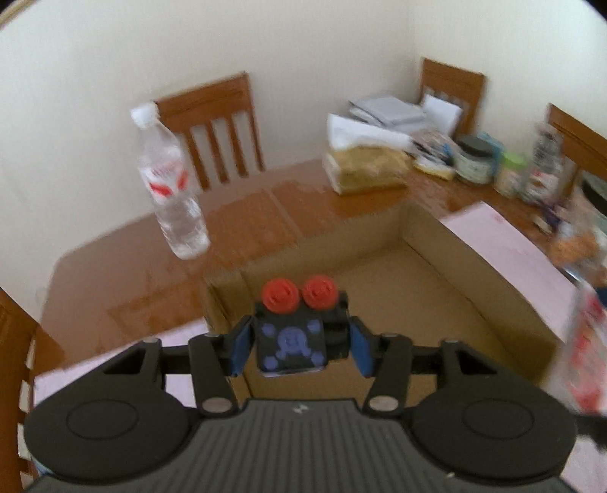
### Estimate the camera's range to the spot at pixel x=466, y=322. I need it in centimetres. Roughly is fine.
Around 25cm.

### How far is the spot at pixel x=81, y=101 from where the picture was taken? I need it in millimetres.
Around 681mm.

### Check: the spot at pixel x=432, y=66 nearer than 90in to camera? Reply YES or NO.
YES.

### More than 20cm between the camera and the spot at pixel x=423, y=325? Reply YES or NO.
YES.

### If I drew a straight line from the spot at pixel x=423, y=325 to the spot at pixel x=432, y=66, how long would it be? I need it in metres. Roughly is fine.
Around 1.36m.

